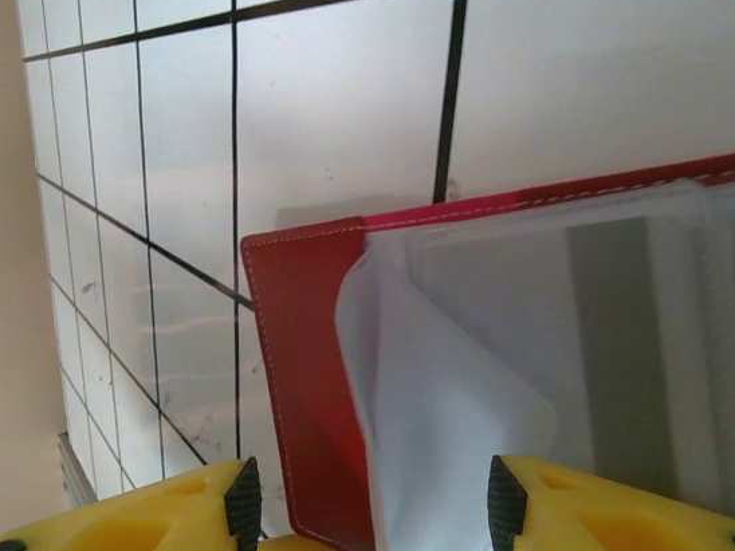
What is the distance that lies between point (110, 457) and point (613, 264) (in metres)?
0.454

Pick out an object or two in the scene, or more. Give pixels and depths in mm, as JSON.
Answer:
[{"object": "loose sleeve leaf", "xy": [443, 418], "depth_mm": 120}, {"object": "holder", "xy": [302, 365], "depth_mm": 161}]

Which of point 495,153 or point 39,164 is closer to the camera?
point 495,153

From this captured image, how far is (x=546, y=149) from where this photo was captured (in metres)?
0.099

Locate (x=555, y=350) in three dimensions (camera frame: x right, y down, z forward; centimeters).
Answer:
(3.5, 1.4, 9.8)

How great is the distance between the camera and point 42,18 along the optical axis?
15.47 inches

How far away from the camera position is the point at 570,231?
0.312ft

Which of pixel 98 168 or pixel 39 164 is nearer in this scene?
pixel 98 168

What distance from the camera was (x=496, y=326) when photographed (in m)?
0.107

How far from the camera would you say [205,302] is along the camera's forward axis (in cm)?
23.1

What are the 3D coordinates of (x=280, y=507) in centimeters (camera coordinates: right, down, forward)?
(-3.4, 9.1, 20.5)

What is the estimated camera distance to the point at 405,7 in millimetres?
121

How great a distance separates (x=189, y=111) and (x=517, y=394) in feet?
0.580

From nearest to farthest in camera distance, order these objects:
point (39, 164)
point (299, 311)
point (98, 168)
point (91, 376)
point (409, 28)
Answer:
point (409, 28), point (299, 311), point (98, 168), point (91, 376), point (39, 164)

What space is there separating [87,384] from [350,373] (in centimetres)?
40.9

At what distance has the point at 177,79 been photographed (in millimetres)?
222

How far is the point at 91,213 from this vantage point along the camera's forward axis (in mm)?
363

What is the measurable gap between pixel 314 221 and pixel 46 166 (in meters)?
0.411
